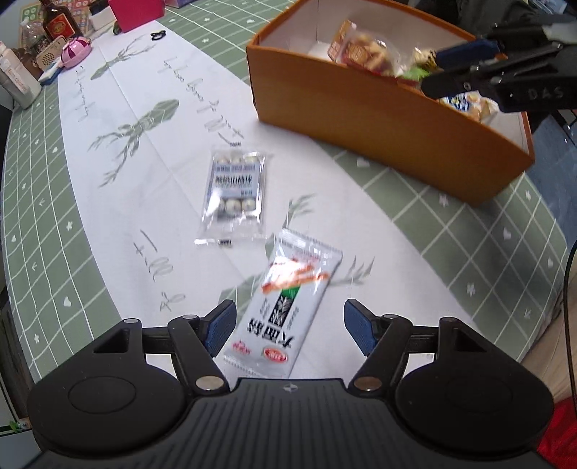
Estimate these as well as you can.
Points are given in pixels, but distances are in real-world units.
From the spot at pixel [351, 323] to the spot at pixel [359, 186] it is 189 mm.
Along the camera's viewing axis, the spot at pixel [96, 351] is 65 mm out.
Relative to the camera, the spot at pixel [471, 189] sits at a depth of 252 mm.
The spot at pixel [359, 186] sits 284 mm from the camera.
Comparing how far the spot at pixel [440, 431] and the spot at pixel [252, 285] are from the camera, the nearer is the spot at pixel [440, 431].
Of the pair the spot at pixel [361, 131] and the spot at pixel [351, 323], the one farther out is the spot at pixel [361, 131].
